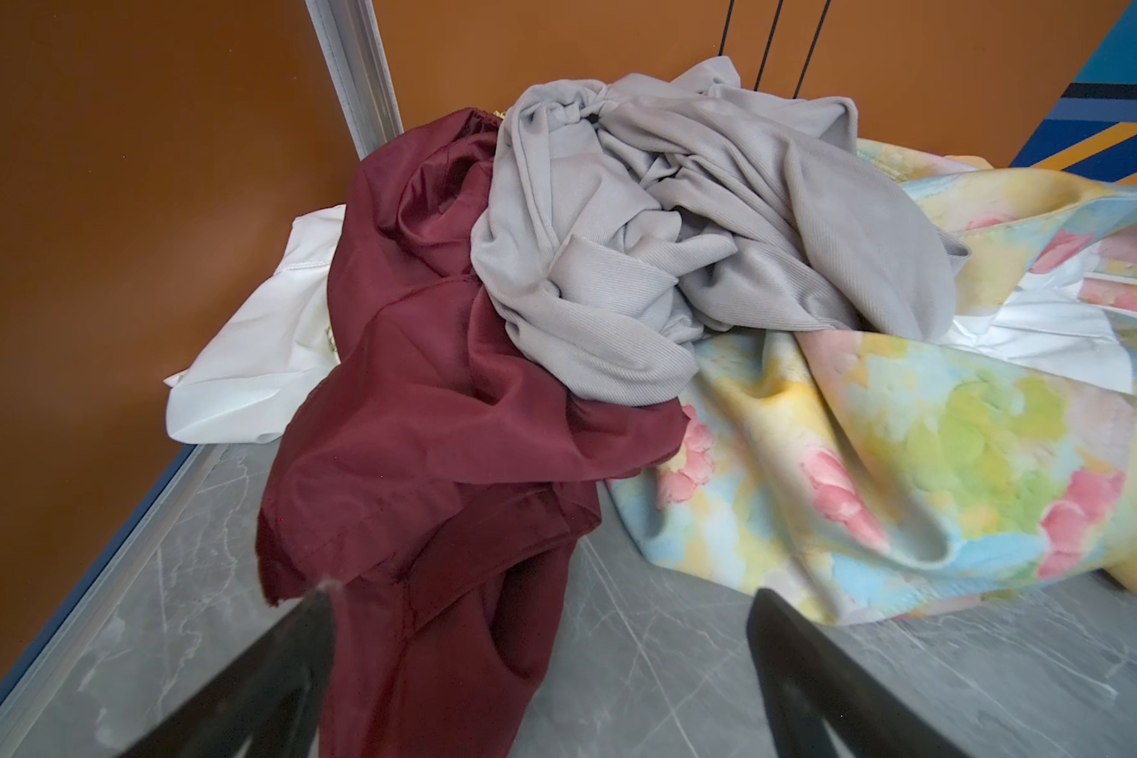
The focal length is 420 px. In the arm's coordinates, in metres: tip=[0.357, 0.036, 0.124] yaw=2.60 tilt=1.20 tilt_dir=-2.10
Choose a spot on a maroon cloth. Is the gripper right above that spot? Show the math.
Maroon cloth: at (424, 460)
Spot straight below the gripper: (549, 692)
Error right in the picture ~ -0.041 m
Error up in the picture ~ 0.052 m
Picture right, in the arm's axes = (cos(yaw), sin(yaw)) = (cos(2.60), sin(2.60)) = (-0.857, 0.516)
Picture up, in the arm's axes = (-sin(yaw), cos(yaw)) = (-0.516, -0.857)
Move = error right * picture right + error up * picture up = -0.041 * (-0.857, 0.516) + 0.052 * (-0.516, -0.857) = (0.008, -0.066) m
Goal = tip + move = (0.357, 0.036) + (0.008, -0.066) = (0.365, -0.030) m
Distance to move = sqrt(0.008**2 + (-0.066)**2) = 0.066 m
Lined up (within 0.02 m)? 0.066 >= 0.02, so no
